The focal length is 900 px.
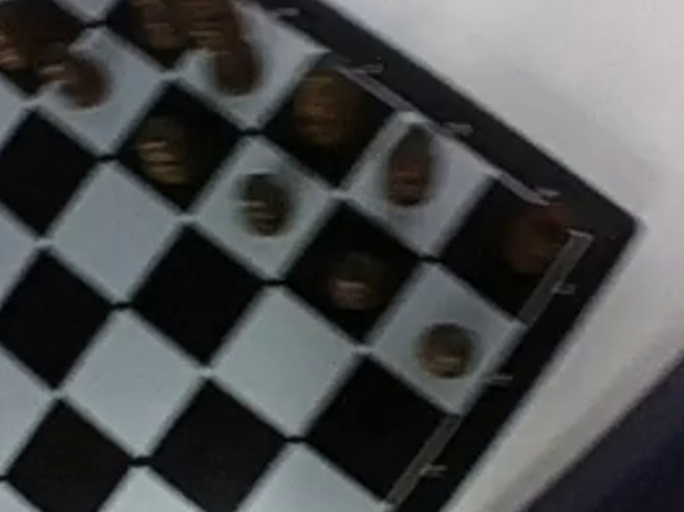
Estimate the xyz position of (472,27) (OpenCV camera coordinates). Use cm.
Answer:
(4.2, -7.3, 27.9)

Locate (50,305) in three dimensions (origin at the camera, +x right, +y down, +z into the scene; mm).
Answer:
(-86, 14, 254)

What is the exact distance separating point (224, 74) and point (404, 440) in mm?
117

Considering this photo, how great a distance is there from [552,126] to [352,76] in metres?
0.065

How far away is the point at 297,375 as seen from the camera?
24.9 centimetres

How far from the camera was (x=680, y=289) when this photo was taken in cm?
26.5

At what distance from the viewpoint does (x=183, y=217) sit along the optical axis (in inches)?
10.09

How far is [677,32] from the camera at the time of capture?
0.910 feet

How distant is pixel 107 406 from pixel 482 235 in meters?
0.118

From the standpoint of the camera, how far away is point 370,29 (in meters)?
0.265

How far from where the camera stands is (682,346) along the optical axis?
0.262 meters

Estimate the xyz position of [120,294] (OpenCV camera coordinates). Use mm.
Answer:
(-64, 11, 254)

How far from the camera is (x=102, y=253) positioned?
25.6 centimetres

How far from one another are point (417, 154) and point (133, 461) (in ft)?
0.387

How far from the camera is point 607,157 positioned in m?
0.272

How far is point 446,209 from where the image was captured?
0.255 meters

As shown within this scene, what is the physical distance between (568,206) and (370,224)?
5.8cm
